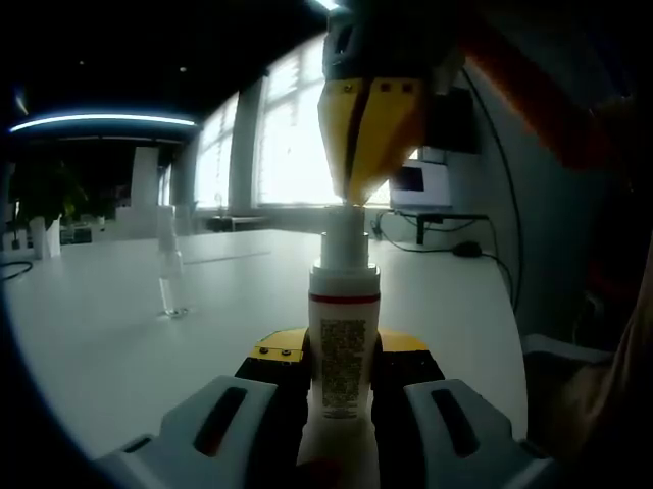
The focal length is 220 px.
Does the point at (260,122) sit beyond the 400 cm mark from the camera? Answer in JSON.
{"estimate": false}
Between the point at (395,125) and the point at (263,115), what's closest to the camera? Answer in JSON.
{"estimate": "point at (395,125)"}
Not the pixel distance, the real one: how far is the point at (395,125) from the point at (206,174)? (Unit: cm) Answer in JSON.
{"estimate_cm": 388.6}
What margin of depth does the point at (187,236) have over the point at (177,309)? (Unit: cm) Answer in JSON.
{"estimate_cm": 71.9}
what's the real distance the point at (177,309) to the point at (187,236)
(Unit: cm) Answer in JSON.
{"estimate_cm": 91.6}
From where this photo was taken, how far away is the point at (206,174)? (Unit: cm) Answer in JSON.
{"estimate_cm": 311.5}
How far is the point at (333,111) from me, looking through this camera? (Unit: cm) Answer in JSON.
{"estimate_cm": 9.7}
Estimate how far the point at (263,115) lies from the point at (333,111) in the physical scene. (Unit: cm) Answer in JSON.
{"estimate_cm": 274.8}
